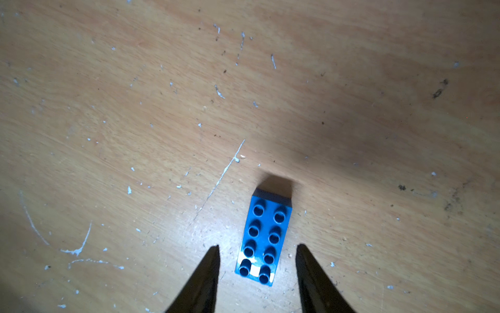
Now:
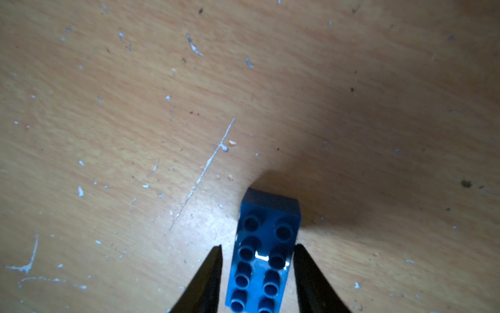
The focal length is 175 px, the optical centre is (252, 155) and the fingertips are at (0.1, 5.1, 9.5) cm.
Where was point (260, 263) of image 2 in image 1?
[262, 240]
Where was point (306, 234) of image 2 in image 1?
[294, 223]
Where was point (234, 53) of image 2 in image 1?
[245, 98]
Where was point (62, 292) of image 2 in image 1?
[103, 272]
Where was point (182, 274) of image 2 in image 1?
[201, 255]
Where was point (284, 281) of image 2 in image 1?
[278, 253]
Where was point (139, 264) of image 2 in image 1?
[168, 247]
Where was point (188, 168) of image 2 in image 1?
[210, 174]
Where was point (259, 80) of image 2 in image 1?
[262, 115]
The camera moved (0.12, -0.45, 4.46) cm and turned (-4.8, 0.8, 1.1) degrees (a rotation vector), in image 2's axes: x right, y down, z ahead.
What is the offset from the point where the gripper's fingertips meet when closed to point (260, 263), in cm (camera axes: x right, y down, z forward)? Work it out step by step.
Same point in image 1: (262, 240)
Lens distortion: small
With the camera's turn undone = (262, 240) rotated by (4.8, -0.8, -1.1) degrees = (261, 222)
Disparity in y = 222 - 263 = -41 px
Pixels from centre = 222 - 155 = 67 px
Depth = (focal length × move down - pixels from centre × move ahead) / disparity = (175 × (-0.45) - 67 × 4.46) / (-41) = (-78.75 - 298.82) / (-41) = -377.57 / (-41) = 9.2 cm
Right of the camera ≈ 0.4 cm
Down from the camera ≈ 5.3 cm
From the fingertips = (right, down, depth) - fingertips = (0.4, 5.3, 9.2) - (0.1, 5.1, 9.5) = (0.3, 0.2, -0.3) cm
If I closed now, would that point be between the fingertips? yes
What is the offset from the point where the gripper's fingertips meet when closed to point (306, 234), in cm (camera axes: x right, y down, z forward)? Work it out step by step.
Same point in image 1: (294, 223)
Lens distortion: small
With the camera's turn undone = (294, 223) rotated by (4.8, -0.8, -1.1) degrees = (291, 206)
Disparity in y = 206 - 234 = -28 px
Pixels from centre = 206 - 155 = 51 px
Depth = (focal length × move down - pixels from centre × move ahead) / disparity = (175 × (-0.45) - 51 × 4.46) / (-28) = (-78.75 - 227.46) / (-28) = -306.21 / (-28) = 10.9 cm
Right of the camera ≈ 3.3 cm
Down from the camera ≈ 4.6 cm
From the fingertips = (right, down, depth) - fingertips = (3.3, 4.6, 10.9) - (0.1, 5.1, 9.5) = (3.2, -0.5, 1.4) cm
If I closed now, would that point be between the fingertips? maybe
